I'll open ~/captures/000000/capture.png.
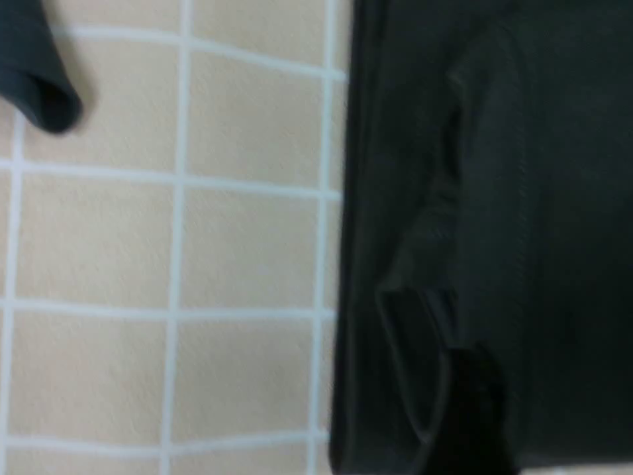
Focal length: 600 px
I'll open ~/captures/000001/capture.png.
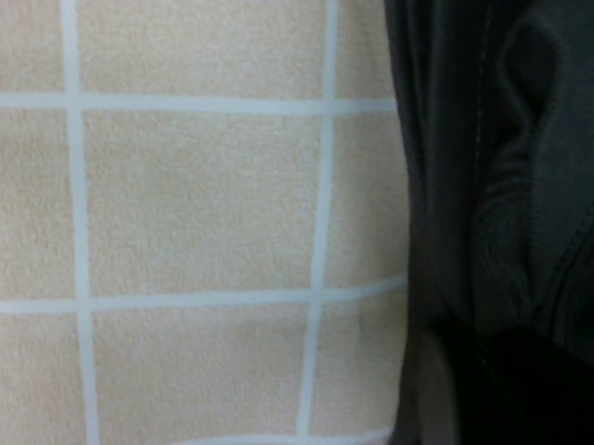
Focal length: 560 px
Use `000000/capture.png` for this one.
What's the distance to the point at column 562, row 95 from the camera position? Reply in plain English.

The point at column 562, row 95 lies at roughly 0.172 metres from the camera.

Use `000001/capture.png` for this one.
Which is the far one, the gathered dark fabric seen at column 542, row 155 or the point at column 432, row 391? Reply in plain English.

For the gathered dark fabric seen at column 542, row 155 versus the point at column 432, row 391, the deeper object is the gathered dark fabric seen at column 542, row 155.

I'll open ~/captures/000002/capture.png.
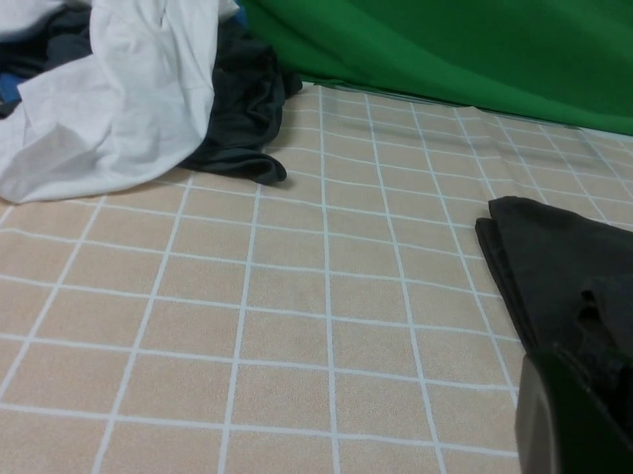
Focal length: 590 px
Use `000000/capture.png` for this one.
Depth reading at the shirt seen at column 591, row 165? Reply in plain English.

The distance from the camera to the shirt seen at column 591, row 165 comes out to 0.171 metres.

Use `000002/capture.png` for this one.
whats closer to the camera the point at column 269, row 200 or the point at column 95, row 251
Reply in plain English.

Between the point at column 269, row 200 and the point at column 95, row 251, the one more in the foreground is the point at column 95, row 251.

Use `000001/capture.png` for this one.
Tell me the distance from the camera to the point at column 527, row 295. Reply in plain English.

The distance from the camera to the point at column 527, row 295 comes out to 0.123 metres.

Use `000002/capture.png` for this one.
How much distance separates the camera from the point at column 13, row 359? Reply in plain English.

Measured from the camera, the point at column 13, row 359 is 0.275 metres away.

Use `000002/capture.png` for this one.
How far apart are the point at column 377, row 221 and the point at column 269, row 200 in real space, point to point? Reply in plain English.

The segment joining the point at column 377, row 221 and the point at column 269, row 200 has a length of 0.078 metres.

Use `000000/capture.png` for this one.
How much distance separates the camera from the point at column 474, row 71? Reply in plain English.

Along the camera's viewing axis, the point at column 474, row 71 is 0.174 metres out.

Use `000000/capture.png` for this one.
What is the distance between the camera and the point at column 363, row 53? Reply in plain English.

In camera coordinates, the point at column 363, row 53 has a depth of 0.196 metres.

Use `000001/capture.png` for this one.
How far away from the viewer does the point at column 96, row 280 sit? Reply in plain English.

The camera sees the point at column 96, row 280 at a depth of 0.108 metres.

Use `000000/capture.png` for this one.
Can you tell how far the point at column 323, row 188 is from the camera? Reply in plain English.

The point at column 323, row 188 is at a depth of 0.196 metres.

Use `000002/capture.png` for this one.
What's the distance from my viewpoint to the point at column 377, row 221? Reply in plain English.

The distance between the lens and the point at column 377, row 221 is 0.422 metres.

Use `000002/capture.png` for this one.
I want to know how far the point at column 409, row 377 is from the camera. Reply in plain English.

From the lens, the point at column 409, row 377 is about 0.304 metres away.

